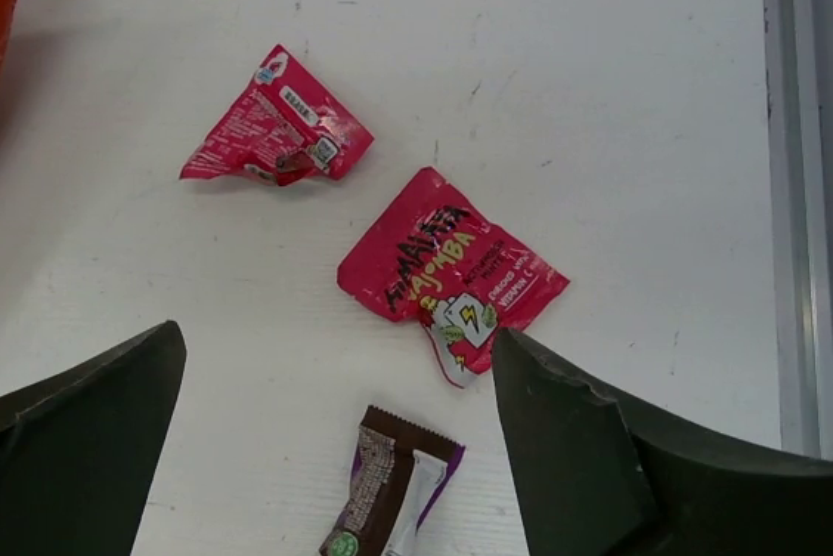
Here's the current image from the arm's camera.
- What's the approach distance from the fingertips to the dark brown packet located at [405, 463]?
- around 3.4 cm
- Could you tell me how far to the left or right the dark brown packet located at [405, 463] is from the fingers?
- 2.9 cm right
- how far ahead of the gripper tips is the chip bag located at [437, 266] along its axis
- around 12.8 cm
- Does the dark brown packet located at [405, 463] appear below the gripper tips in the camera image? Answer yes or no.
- yes
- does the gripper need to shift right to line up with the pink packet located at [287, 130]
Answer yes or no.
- no
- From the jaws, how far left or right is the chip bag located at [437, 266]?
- 4.9 cm right
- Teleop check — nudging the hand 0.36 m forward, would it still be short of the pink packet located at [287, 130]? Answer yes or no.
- no
